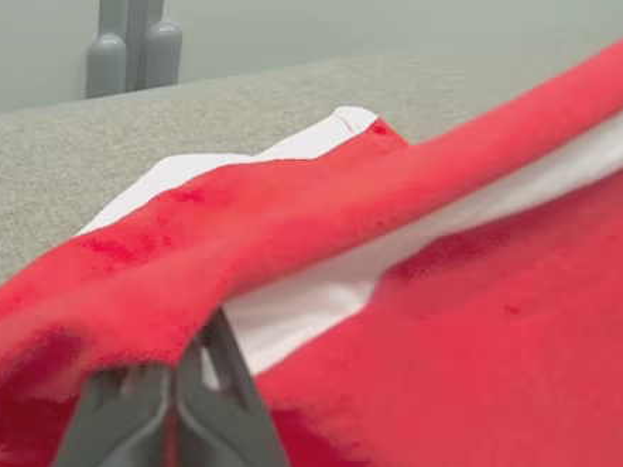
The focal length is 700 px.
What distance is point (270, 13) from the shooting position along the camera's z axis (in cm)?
75.8

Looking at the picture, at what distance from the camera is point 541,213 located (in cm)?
17.9

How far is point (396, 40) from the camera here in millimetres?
909

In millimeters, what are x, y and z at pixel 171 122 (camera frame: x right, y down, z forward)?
(-72, -59, 357)

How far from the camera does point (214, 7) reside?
2.319 feet

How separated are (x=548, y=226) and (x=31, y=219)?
19.0 centimetres

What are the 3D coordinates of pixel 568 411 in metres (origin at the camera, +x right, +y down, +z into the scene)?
(0.062, 0.044, 0.187)

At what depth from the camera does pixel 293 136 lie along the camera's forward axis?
1.173ft

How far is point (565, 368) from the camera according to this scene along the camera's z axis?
188mm

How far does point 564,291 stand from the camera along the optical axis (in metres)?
0.191

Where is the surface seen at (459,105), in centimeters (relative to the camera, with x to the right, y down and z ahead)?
(8.2, -7.4, 43.1)

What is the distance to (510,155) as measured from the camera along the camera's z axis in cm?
15.0

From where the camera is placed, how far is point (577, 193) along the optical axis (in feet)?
0.612
